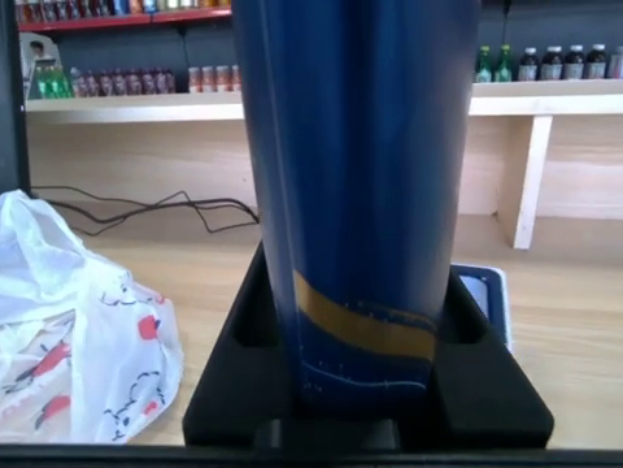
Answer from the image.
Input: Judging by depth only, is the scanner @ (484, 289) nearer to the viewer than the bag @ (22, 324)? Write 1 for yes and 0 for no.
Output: 1
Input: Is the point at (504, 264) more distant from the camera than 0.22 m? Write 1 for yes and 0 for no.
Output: 1
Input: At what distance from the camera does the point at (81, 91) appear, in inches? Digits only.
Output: 84.3
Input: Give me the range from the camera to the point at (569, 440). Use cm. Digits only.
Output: 26.2
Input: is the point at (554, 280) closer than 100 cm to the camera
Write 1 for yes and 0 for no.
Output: 1
